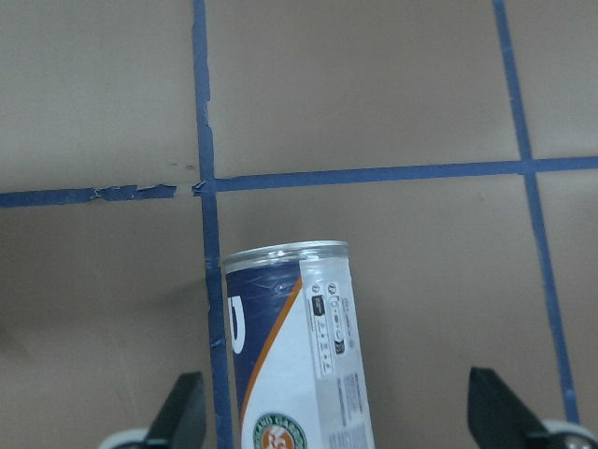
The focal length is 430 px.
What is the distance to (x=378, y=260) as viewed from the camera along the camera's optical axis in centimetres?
30.1

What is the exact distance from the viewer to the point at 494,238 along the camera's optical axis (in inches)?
12.39

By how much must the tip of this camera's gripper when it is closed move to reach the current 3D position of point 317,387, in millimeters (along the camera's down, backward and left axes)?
(22, -53, 5)

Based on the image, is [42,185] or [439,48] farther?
[439,48]

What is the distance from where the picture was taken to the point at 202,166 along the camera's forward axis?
0.978 feet

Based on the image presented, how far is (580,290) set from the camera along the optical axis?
1.036ft

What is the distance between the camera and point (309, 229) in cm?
29.9

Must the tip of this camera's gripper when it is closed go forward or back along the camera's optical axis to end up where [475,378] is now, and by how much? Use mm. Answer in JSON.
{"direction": "back", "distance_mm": 19}

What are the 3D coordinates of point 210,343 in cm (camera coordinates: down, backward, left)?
(7.9, -27.9, 6.1)

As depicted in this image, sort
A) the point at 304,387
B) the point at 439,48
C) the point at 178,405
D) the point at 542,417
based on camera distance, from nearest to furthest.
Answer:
the point at 178,405, the point at 304,387, the point at 542,417, the point at 439,48

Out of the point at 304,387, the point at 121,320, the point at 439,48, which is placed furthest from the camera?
the point at 439,48

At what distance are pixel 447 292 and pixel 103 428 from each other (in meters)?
0.240

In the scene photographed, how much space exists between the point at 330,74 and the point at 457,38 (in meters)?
0.109

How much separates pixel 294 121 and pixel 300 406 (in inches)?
7.56

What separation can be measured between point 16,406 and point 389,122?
12.10 inches

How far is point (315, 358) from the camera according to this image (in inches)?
8.46

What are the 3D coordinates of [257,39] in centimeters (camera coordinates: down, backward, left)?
(-13.4, -31.9, 3.5)

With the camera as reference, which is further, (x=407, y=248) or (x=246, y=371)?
(x=407, y=248)

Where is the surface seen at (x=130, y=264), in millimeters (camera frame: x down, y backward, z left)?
(28, -281, 113)

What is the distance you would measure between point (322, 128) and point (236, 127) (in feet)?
0.202

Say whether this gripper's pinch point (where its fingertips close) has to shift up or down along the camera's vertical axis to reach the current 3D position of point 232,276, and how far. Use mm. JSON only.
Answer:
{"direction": "up", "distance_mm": 32}

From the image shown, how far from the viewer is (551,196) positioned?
0.326 m

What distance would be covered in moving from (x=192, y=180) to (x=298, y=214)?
0.252ft

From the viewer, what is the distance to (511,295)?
30.9 centimetres

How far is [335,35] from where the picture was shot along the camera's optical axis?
0.328 metres

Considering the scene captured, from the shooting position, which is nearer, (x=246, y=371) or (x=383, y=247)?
(x=246, y=371)

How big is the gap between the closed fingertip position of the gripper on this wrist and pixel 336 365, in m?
0.062
